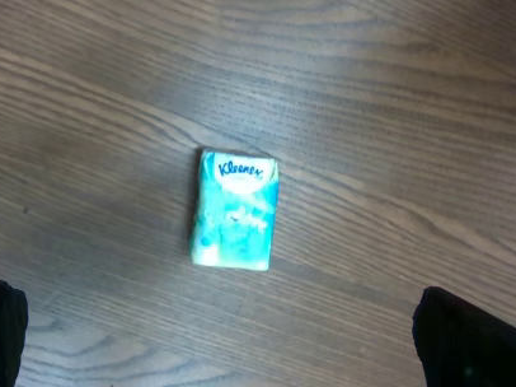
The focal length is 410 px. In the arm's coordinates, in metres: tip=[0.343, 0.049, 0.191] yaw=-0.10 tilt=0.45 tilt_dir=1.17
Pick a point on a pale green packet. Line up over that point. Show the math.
Pale green packet: at (233, 233)
Where the gripper would land: (175, 199)
Offset right in the picture ~ 0.036 m
Offset up in the picture ~ -0.018 m
Picture right, in the arm's axes = (cos(yaw), sin(yaw)) = (cos(-0.10), sin(-0.10)) = (0.995, -0.100)
Picture up, in the arm's axes = (-sin(yaw), cos(yaw)) = (0.100, 0.995)
Move = offset right * picture right + offset up * picture up = 0.036 * (0.995, -0.100) + (-0.018) * (0.100, 0.995) = (0.034, -0.022) m
Goal = tip + move = (0.343, 0.049) + (0.034, -0.022) = (0.377, 0.027) m
Distance to move = sqrt(0.034**2 + (-0.022)**2) = 0.040 m
Lined up before moving (within 0.02 m)? 0.040 >= 0.02, so no
